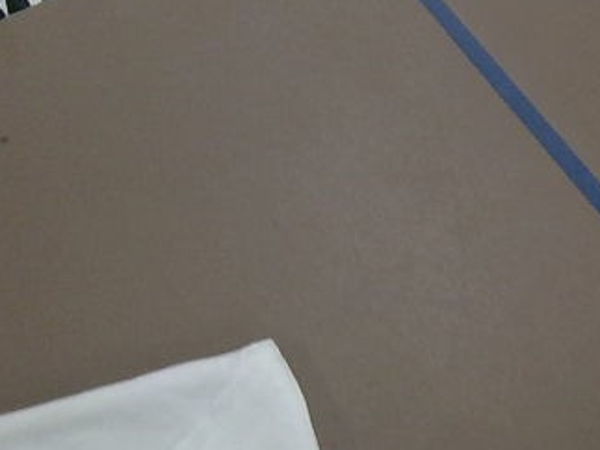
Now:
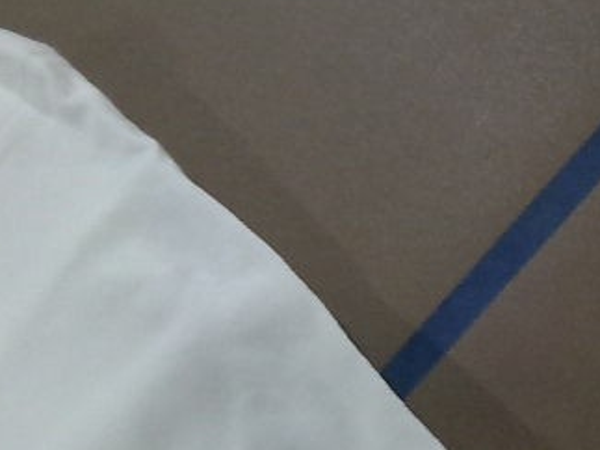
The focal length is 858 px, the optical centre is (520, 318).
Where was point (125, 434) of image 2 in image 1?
out of view
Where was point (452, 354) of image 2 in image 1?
out of view
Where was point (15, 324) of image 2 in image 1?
out of view
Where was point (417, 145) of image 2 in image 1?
out of view
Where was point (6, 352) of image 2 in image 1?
out of view
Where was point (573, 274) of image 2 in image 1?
out of view
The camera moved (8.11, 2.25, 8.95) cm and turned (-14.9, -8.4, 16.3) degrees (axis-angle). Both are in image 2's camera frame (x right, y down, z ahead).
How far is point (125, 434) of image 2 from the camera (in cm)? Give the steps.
In image 1: out of view, so can't triangulate
Depth by eye ≈ 22.8 cm
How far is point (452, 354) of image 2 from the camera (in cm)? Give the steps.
In image 1: out of view, so can't triangulate
Depth by eye ≈ 21.4 cm
